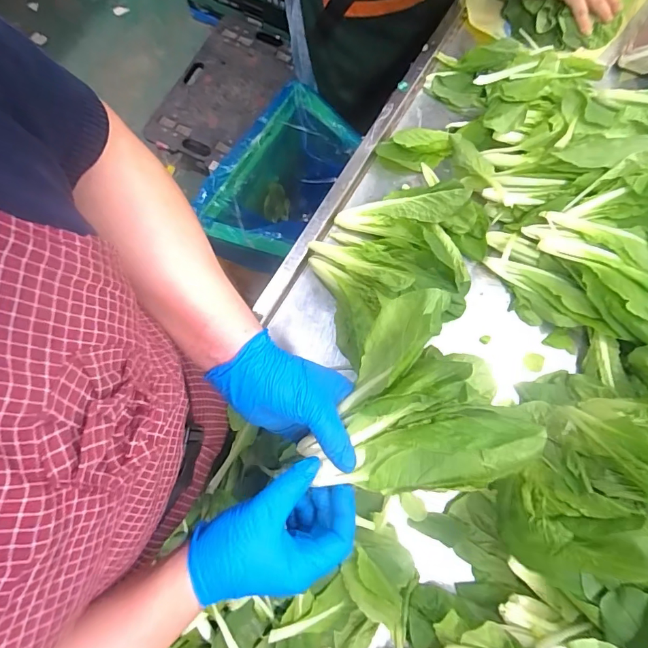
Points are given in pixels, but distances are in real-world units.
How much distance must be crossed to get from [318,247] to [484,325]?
24.0 cm

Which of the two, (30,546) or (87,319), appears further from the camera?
(87,319)

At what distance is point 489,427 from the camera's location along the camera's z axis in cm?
34.2

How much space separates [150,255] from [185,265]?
26mm

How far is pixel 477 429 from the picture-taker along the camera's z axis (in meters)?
0.342

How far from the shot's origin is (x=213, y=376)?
36.1cm

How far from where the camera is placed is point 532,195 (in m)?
0.547

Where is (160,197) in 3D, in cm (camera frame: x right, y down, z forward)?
(-12.7, -9.8, 33.5)

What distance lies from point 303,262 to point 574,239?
33.5cm

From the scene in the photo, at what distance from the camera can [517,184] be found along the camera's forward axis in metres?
0.563

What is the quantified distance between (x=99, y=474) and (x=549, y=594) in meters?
0.456

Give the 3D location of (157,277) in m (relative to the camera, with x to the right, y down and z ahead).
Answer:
(-0.127, -0.035, 0.329)

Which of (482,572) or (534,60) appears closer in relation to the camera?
(482,572)

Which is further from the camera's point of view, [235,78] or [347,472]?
[235,78]

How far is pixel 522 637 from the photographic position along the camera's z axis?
428 millimetres

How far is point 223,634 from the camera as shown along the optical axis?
43.9cm

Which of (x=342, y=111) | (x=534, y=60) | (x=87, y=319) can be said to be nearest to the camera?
(x=87, y=319)

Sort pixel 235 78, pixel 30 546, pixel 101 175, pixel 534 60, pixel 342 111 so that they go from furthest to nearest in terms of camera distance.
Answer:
1. pixel 235 78
2. pixel 342 111
3. pixel 534 60
4. pixel 101 175
5. pixel 30 546

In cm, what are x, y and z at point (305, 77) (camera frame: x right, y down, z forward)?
(-3.7, -50.0, 87.8)

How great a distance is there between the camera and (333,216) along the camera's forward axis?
0.598 m

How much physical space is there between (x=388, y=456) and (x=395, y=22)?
27.61 inches

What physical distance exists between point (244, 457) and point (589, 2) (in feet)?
2.627

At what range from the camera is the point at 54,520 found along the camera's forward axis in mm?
187
